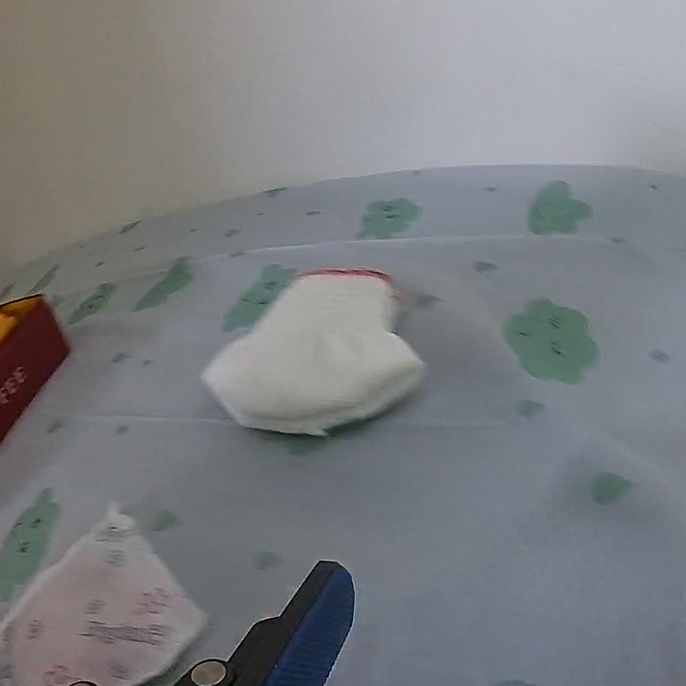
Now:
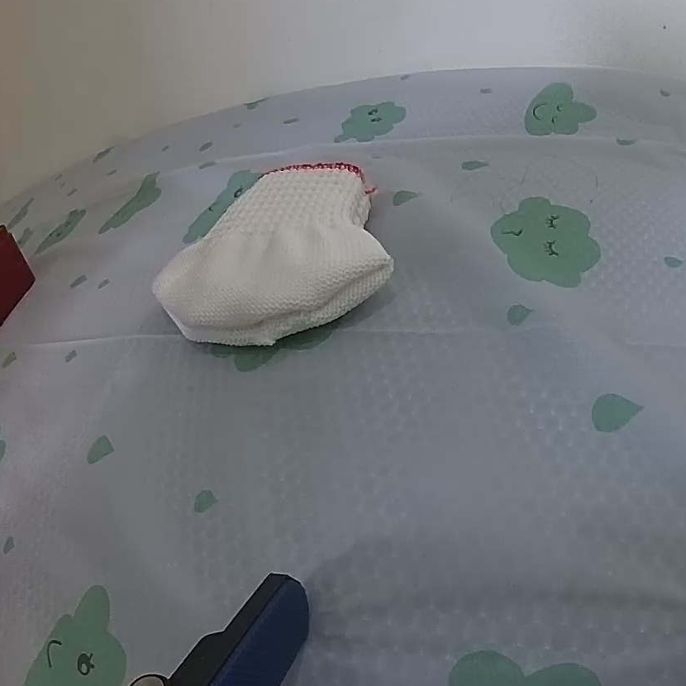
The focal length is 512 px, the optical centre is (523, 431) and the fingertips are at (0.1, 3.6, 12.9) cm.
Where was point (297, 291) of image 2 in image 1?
[343, 390]
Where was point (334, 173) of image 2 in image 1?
[366, 280]
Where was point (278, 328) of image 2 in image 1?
[327, 421]
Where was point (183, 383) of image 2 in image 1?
[240, 465]
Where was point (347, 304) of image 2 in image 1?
[386, 402]
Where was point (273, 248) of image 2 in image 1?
[319, 351]
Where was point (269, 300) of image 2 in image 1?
[318, 397]
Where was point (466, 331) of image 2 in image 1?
[485, 424]
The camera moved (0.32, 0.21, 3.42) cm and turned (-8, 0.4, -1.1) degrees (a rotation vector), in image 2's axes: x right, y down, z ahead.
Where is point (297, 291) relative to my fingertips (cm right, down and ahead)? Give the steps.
Same point in image 1: (343, 390)
Lens distortion: too large to triangulate
Estimated depth ≈ 15.2 cm
Right of the camera ≈ -7.4 cm
Down from the camera ≈ -4.6 cm
Offset = (right, down, depth) - fingertips = (-7.4, -4.6, 15.2) - (0.1, 3.6, 12.9) = (-7.5, -8.2, 2.3) cm
Between the fingers? no
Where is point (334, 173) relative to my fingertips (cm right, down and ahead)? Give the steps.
Same point in image 1: (366, 280)
Lens distortion: too large to triangulate
Estimated depth ≈ 18.4 cm
Right of the camera ≈ -7.9 cm
Down from the camera ≈ -10.8 cm
Offset = (right, down, depth) - fingertips = (-7.9, -10.8, 18.4) - (0.1, 3.6, 12.9) = (-8.0, -14.4, 5.5) cm
Between the fingers? no
